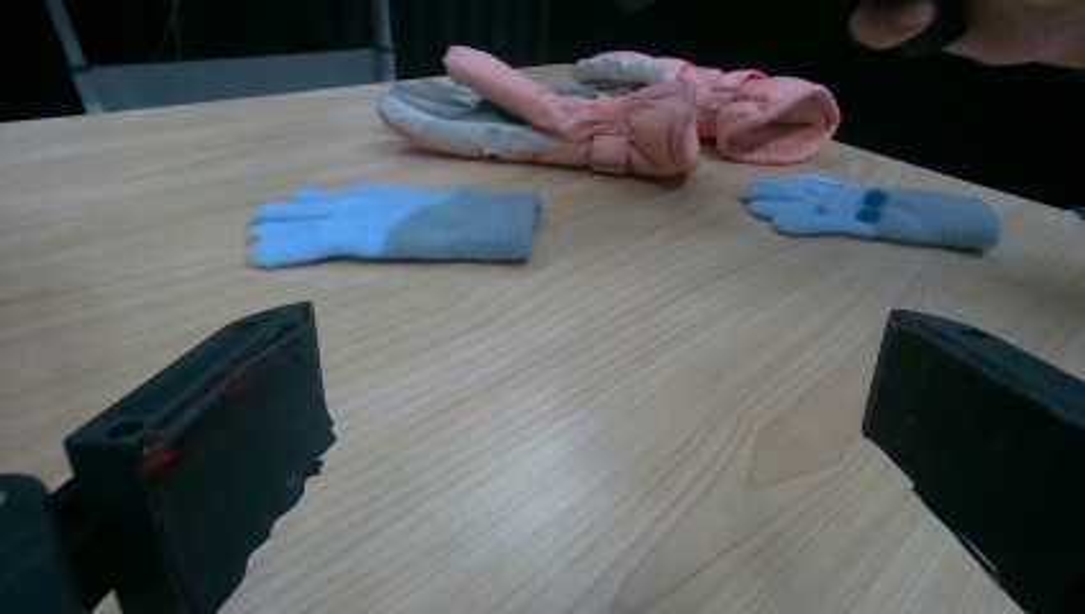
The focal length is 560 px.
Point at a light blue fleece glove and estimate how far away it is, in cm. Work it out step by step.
Position in the image: (377, 221)
Endpoints: (251, 228), (535, 219)
Span in pixels = √((535 - 251)² + (228 - 219)²) = 284 px
Actual span ≈ 13.4 cm
Distance from the camera = focal length · actual span / span in pixels = 560 · 13.4 / 284 = 26.4 cm
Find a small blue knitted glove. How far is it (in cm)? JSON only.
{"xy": [812, 203], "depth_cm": 32.6}
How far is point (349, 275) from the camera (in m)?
0.24
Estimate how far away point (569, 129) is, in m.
0.34
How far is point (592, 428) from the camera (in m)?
0.18
